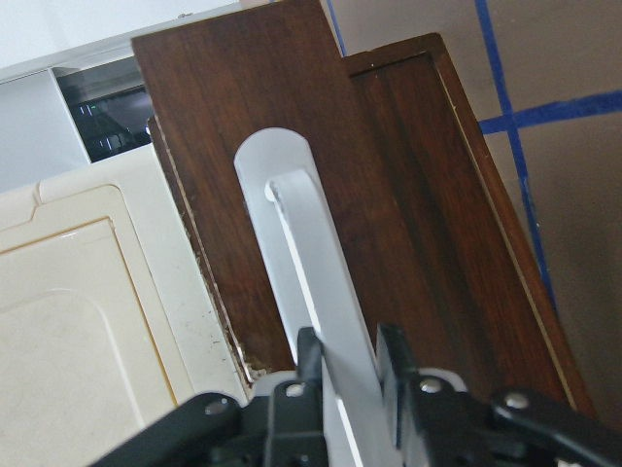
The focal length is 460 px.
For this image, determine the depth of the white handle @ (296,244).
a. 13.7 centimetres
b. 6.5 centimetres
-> a. 13.7 centimetres
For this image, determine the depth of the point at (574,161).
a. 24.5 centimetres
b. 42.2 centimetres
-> a. 24.5 centimetres
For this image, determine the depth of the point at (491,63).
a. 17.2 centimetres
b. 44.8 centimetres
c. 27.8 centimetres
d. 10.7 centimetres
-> c. 27.8 centimetres
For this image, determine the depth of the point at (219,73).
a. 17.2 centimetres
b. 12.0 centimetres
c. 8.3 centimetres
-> a. 17.2 centimetres
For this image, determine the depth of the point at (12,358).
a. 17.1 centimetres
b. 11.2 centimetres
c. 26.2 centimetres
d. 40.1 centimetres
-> c. 26.2 centimetres
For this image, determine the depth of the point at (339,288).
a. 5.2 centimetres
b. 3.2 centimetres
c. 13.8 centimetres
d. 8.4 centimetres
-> c. 13.8 centimetres
